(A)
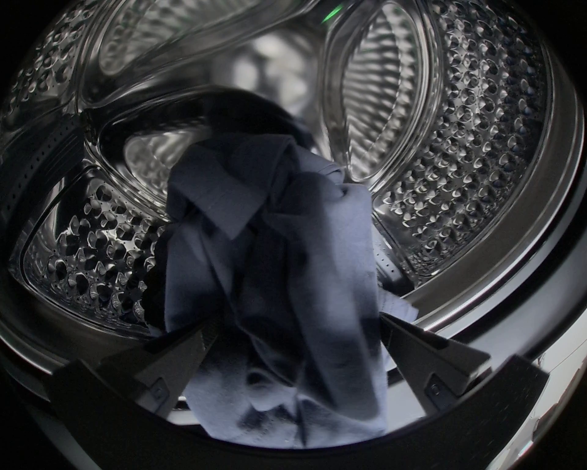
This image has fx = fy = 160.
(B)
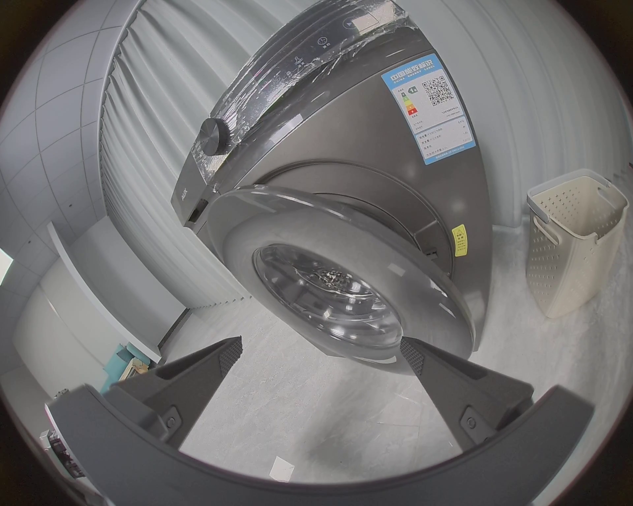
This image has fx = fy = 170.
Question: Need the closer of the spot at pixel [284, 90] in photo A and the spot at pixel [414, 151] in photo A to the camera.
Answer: spot at pixel [284, 90] in photo A

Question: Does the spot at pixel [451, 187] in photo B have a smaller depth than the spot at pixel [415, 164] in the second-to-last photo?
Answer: Yes.

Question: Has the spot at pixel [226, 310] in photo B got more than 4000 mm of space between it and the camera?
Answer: No.

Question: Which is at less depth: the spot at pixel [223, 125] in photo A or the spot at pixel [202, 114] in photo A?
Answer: spot at pixel [202, 114] in photo A

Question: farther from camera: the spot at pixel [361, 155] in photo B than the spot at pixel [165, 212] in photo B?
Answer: No.

